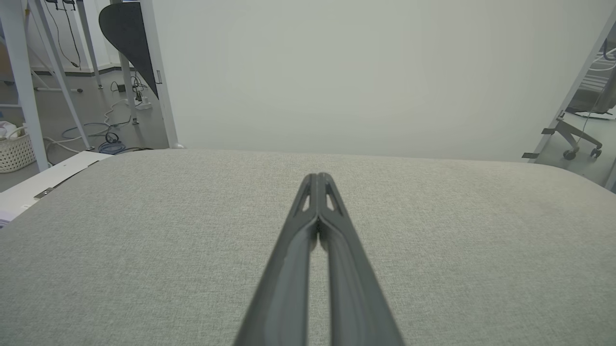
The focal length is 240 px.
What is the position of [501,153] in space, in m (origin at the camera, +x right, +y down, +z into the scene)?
(0.656, -0.040, 0.768)

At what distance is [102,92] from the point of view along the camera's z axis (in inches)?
76.69

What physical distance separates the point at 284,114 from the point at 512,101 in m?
0.679

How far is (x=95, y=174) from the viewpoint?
37.9cm

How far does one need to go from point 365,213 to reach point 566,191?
0.436m

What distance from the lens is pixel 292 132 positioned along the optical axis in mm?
709

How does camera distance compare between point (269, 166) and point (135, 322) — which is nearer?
point (135, 322)

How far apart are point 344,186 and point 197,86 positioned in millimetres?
510

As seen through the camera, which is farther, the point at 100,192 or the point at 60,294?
the point at 100,192

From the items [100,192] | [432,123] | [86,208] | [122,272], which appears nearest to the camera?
[122,272]

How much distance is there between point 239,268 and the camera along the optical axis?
0.235m

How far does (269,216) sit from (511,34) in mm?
760

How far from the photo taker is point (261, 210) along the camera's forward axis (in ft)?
1.010

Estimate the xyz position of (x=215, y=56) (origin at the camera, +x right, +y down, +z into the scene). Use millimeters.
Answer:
(-233, -278, 594)

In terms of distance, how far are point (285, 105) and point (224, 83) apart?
0.173 metres

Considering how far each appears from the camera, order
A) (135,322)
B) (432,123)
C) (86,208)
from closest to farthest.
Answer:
(135,322), (86,208), (432,123)

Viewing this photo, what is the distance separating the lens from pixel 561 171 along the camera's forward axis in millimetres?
526

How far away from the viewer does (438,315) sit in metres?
0.210

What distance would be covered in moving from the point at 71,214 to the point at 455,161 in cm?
68.9

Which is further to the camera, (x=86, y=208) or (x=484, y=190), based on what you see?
(x=484, y=190)

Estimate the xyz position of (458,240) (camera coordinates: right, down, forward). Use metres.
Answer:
(0.190, 0.095, 0.286)

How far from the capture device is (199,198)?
1.057ft

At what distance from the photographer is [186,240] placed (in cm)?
25.9
